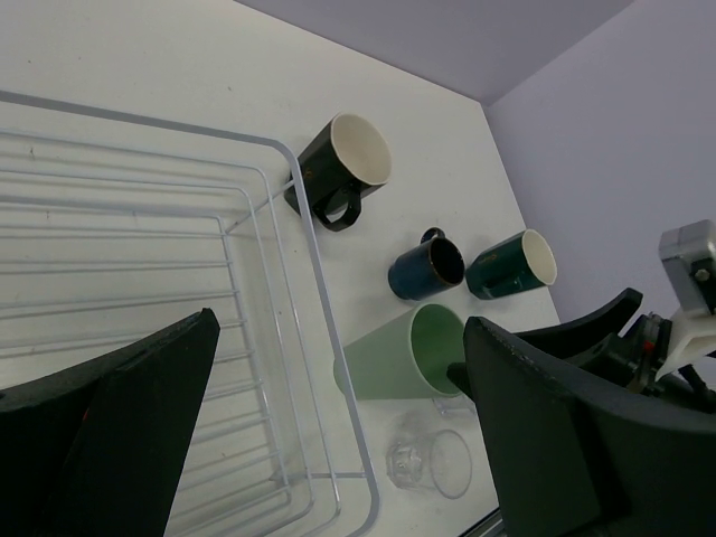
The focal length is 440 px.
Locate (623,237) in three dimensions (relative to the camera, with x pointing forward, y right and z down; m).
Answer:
(0.788, 0.486, -0.061)

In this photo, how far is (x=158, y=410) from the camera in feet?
0.35

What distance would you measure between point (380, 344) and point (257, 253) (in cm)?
16.0

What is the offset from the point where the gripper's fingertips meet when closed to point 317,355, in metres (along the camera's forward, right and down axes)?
(0.308, -0.035, 0.070)

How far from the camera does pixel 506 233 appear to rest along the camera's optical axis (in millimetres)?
812

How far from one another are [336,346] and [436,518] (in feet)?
0.92

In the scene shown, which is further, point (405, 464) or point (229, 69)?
point (229, 69)

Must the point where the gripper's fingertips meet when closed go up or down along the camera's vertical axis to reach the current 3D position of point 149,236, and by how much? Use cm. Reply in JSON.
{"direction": "up", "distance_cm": 4.8}

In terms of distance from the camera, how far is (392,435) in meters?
0.48

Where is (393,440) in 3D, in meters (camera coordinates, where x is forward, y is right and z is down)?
(0.483, 0.041, 0.187)

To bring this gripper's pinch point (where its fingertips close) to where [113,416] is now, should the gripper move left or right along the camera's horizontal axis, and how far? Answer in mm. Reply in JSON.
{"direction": "left", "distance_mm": 44}

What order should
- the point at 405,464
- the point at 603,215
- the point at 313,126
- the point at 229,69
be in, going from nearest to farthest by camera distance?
the point at 405,464 → the point at 229,69 → the point at 313,126 → the point at 603,215

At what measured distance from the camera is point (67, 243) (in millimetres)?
343

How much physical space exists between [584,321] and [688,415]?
23.7cm

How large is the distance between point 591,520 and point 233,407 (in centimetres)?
35.4

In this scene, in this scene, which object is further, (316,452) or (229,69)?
(229,69)

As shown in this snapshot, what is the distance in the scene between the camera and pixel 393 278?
21.79 inches

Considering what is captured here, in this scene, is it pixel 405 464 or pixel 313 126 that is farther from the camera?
pixel 313 126

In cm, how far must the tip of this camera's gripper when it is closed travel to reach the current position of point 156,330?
27.1

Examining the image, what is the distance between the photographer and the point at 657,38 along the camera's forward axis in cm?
74.2

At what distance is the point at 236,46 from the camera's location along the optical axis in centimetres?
53.5

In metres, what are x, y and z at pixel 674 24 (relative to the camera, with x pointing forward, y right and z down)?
(0.725, 0.531, -0.413)

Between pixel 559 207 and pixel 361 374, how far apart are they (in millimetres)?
640

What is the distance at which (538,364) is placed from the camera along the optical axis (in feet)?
0.33

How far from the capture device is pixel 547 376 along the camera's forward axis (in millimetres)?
92

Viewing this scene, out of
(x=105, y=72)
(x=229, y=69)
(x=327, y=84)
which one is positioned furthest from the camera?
(x=327, y=84)

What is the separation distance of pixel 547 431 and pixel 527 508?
0.02 metres
